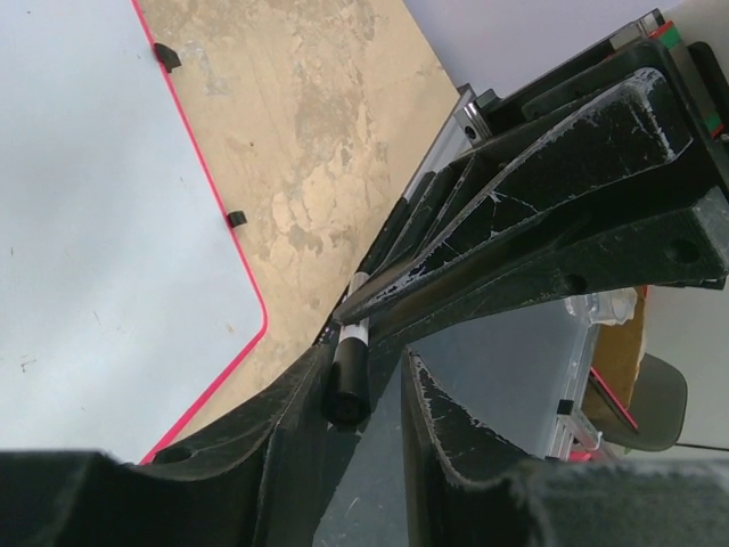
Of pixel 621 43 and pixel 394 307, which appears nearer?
pixel 621 43

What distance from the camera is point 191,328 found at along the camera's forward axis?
1.180ft

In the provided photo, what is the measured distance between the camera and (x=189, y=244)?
390mm

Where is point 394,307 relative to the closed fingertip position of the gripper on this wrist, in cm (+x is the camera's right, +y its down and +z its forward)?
(1.1, -1.4, 2.0)

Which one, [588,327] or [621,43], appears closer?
[621,43]

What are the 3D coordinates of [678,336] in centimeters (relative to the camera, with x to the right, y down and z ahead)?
(172.7, 34.8, 258.0)

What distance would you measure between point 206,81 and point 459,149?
41.0 cm

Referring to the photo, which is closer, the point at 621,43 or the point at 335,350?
the point at 621,43

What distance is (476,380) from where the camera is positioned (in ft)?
2.35

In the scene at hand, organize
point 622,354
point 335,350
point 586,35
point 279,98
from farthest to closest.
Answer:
point 622,354 > point 586,35 > point 279,98 > point 335,350

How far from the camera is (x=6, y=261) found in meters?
0.24

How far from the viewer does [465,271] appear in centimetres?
15.7

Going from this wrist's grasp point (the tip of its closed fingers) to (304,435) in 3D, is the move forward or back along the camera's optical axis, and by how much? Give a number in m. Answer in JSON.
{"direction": "back", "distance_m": 0.054}

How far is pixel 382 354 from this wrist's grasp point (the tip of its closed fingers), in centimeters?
2.8

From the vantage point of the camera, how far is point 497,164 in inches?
6.87

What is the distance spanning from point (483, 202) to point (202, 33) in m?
0.45

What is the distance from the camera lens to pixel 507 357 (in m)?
0.78

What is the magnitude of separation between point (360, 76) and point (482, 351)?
42.6cm

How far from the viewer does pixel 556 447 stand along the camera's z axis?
85.8cm

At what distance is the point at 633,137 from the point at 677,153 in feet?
0.03

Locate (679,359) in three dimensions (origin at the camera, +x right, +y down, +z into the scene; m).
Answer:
(1.685, 0.460, 2.506)

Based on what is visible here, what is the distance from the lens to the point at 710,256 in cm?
11.6

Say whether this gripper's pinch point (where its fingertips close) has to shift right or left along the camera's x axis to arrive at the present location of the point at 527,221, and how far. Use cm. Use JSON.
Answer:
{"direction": "right", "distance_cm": 4.8}

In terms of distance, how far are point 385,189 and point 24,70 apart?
416mm

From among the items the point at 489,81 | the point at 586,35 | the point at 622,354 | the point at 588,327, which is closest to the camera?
the point at 586,35

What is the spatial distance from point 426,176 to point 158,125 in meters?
0.38

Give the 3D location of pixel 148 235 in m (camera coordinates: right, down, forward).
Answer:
(-0.149, -0.026, 0.345)
